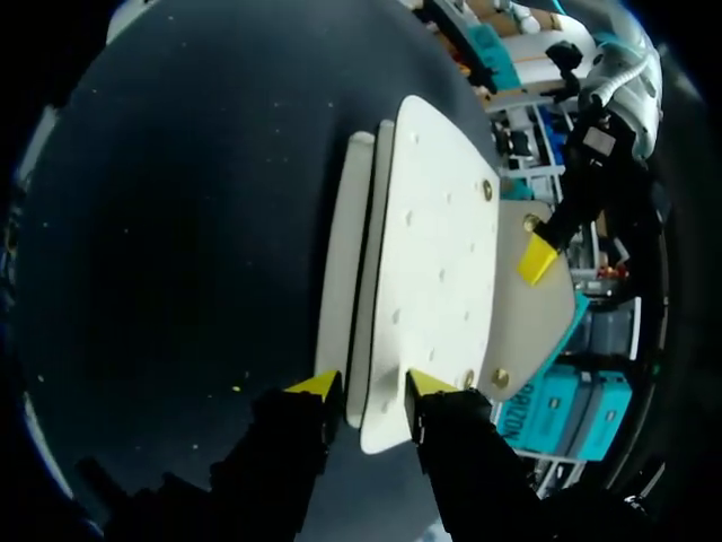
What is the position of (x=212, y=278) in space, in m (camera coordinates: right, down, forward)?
(-0.076, -0.001, 0.095)

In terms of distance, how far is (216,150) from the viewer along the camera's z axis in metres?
0.089

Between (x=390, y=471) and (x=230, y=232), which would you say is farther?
(x=390, y=471)

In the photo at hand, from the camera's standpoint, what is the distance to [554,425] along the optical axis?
2.049 feet

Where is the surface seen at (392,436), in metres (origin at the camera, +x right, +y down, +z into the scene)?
(0.011, 0.090, 0.118)

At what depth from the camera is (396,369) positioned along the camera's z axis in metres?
0.113

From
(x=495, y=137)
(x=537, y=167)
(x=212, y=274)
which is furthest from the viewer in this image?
(x=537, y=167)

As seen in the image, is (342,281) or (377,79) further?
(377,79)

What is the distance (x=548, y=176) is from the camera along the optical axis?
6.533 ft

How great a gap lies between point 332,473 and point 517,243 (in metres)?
0.254

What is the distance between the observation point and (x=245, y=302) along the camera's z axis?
10.9 cm

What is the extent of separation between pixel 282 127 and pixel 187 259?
9.3 centimetres

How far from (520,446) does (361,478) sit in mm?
991

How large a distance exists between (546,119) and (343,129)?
11.687 feet

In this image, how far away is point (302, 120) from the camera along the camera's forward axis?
4.94 inches

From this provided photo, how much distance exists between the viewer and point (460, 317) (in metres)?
0.152

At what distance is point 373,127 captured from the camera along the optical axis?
0.174 m

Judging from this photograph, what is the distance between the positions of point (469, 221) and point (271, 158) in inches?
5.15

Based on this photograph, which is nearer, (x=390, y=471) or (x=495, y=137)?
(x=390, y=471)

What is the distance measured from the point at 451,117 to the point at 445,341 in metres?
0.353

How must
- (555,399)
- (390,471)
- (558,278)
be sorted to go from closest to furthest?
(558,278), (390,471), (555,399)

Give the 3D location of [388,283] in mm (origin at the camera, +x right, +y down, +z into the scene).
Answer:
(7, 1, 105)

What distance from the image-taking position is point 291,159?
0.123 metres
